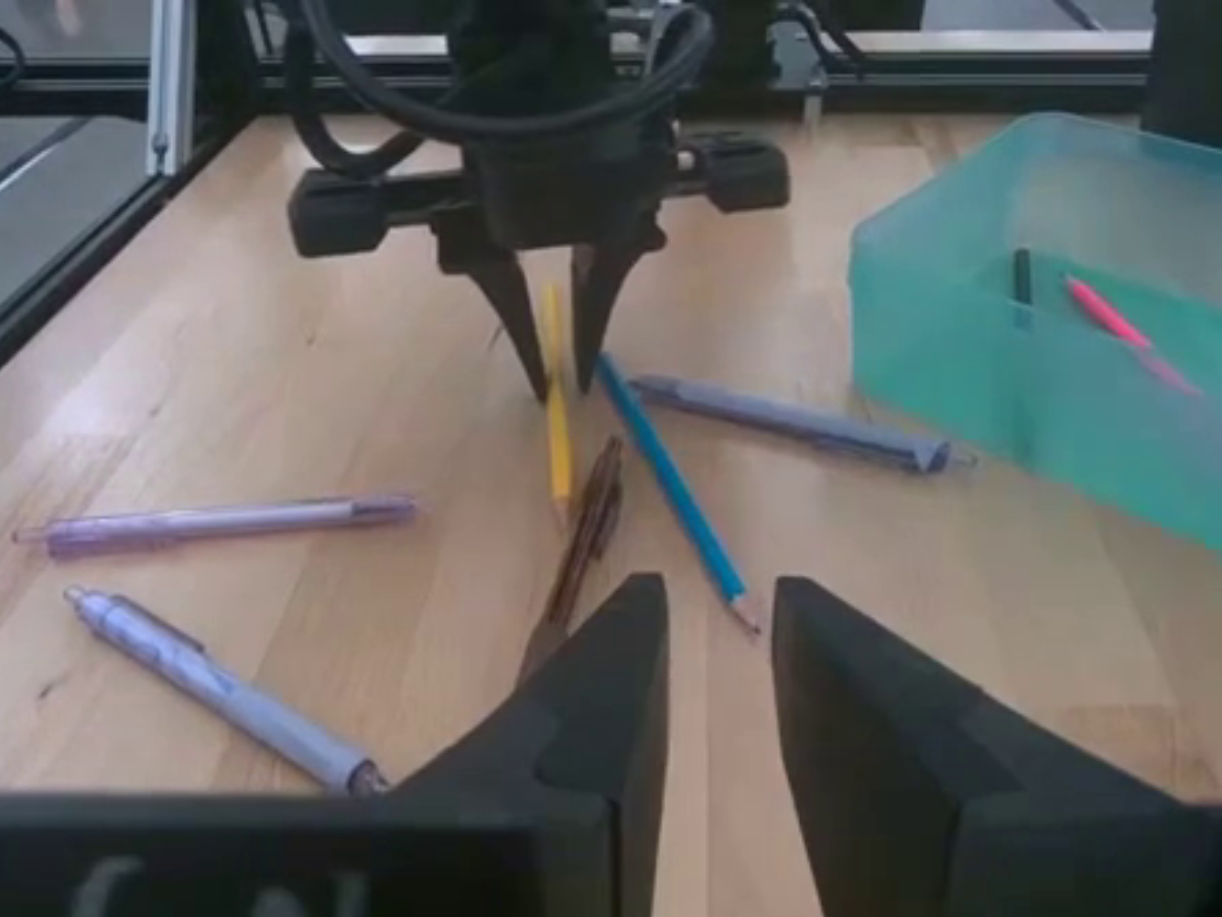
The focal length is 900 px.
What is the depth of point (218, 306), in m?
0.453
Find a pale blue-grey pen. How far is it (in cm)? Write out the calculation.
Pixel: (899, 448)
Opposite edges: (633, 380), (963, 465)
Size in pixels = sqrt((963 - 633)^2 + (465 - 380)^2) = 341 px
Actual size: about 14.0 cm
Depth = focal length * actual size / size in pixels = 900 * 14.0 / 341 = 37.0 cm
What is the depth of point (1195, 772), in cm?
24.9
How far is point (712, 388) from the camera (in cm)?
38.2
